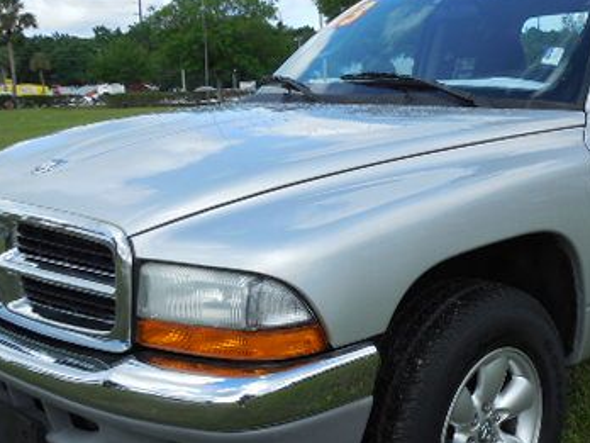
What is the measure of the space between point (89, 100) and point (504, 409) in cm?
6846

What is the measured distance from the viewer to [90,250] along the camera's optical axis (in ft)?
6.11

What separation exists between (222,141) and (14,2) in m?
81.6

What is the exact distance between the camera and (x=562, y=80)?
8.34 ft

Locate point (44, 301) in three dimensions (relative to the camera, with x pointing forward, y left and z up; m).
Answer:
(2.02, 0.61, -0.20)

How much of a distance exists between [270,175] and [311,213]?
185 mm

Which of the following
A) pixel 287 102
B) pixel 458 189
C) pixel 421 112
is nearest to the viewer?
pixel 458 189

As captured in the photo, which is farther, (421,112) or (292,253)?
(421,112)

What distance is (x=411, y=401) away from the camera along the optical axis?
72.1 inches

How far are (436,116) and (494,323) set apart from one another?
72 centimetres

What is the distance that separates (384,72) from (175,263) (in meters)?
1.56

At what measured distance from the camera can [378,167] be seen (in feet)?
6.43

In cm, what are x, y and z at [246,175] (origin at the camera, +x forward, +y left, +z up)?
(190, 11, 11)

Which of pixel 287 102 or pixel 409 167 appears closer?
pixel 409 167

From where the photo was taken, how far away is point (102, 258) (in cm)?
184

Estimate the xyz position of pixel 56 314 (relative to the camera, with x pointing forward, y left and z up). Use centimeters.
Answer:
(198, 57, -23)

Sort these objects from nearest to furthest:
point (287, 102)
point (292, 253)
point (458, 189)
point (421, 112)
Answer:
point (292, 253)
point (458, 189)
point (421, 112)
point (287, 102)

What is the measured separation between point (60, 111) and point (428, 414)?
50.3 metres

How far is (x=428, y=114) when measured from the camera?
244 centimetres

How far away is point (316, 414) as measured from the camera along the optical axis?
5.58 feet

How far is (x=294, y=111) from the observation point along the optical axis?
9.09 feet

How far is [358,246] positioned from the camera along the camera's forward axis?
5.68 ft

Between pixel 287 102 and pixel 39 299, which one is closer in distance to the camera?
pixel 39 299
